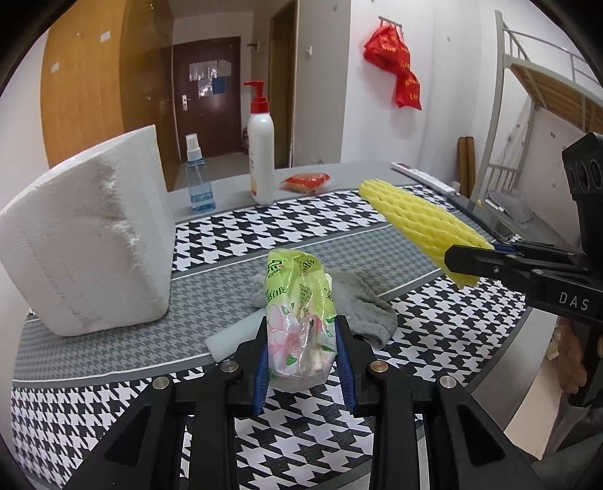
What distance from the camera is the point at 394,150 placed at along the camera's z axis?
1468mm

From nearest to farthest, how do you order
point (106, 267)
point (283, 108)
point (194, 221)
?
point (106, 267)
point (194, 221)
point (283, 108)

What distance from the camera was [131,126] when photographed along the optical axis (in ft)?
3.020

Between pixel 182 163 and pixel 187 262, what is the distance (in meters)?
3.681

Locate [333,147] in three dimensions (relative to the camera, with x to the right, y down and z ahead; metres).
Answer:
(0.201, -0.768, 1.406)

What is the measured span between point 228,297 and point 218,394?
0.163 m

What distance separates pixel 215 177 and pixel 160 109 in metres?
1.109

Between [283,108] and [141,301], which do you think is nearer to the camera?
[141,301]

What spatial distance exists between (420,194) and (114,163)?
518 millimetres

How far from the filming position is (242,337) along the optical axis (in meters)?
0.177

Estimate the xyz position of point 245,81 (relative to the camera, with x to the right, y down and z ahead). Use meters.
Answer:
(-0.890, -2.786, 2.695)

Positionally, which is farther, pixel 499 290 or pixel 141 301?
pixel 499 290

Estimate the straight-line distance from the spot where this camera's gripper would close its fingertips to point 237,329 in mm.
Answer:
75

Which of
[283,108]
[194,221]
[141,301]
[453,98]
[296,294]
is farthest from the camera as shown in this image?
[283,108]

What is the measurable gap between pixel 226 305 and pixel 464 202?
0.511 metres

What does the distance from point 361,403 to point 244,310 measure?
16.1 centimetres

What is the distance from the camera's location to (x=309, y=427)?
0.131 metres

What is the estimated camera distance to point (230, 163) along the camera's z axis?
2.986 meters

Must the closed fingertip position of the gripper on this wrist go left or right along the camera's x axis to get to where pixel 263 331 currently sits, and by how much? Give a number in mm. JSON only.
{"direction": "left", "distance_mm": 18}

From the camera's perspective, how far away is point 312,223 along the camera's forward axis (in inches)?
12.84

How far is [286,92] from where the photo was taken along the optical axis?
2167mm

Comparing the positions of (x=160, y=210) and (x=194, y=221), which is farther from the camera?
(x=194, y=221)

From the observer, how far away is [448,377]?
0.213 ft

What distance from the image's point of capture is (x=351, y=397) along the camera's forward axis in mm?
71

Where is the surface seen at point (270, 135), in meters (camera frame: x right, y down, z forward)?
(-0.047, -0.183, 0.297)

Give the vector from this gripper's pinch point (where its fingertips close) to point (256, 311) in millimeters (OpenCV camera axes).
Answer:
(-43, 10, 78)

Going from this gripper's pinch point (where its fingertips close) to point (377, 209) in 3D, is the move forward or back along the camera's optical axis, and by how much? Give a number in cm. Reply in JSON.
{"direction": "forward", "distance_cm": 3.7}
